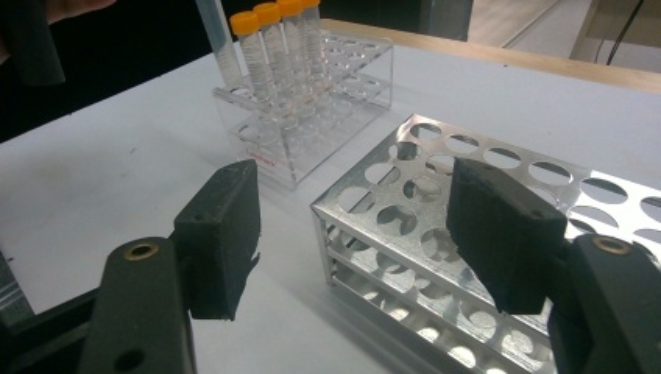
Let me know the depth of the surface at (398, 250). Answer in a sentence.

The estimated depth of the surface at (398, 250) from the camera is 14.7 cm.

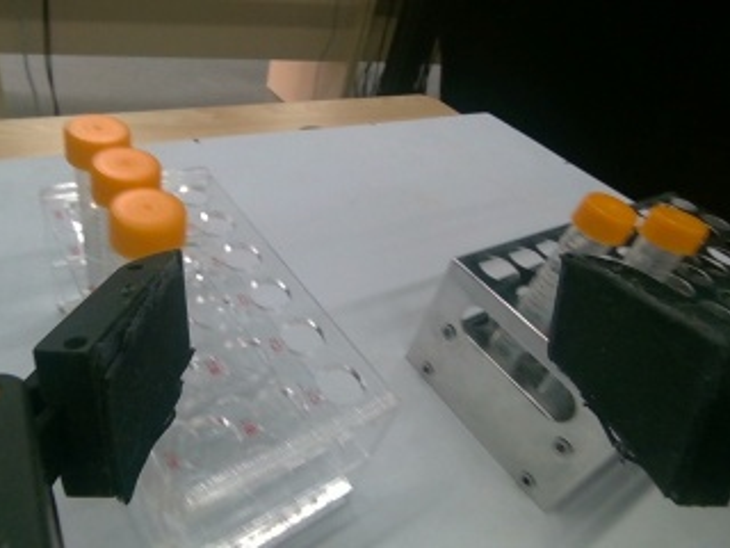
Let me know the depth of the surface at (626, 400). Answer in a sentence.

The estimated depth of the surface at (626, 400) from the camera is 8.6 cm.

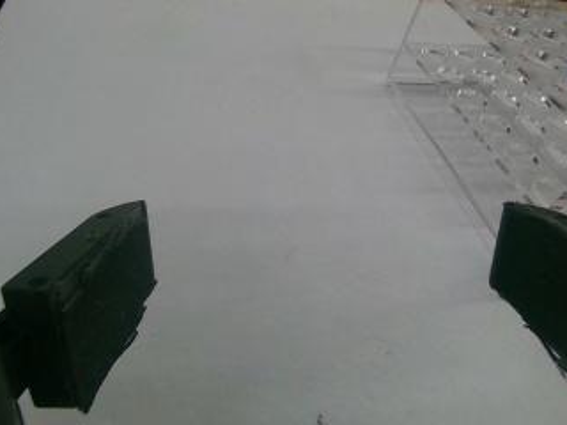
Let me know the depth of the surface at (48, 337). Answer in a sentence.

The estimated depth of the surface at (48, 337) from the camera is 6.0 cm.

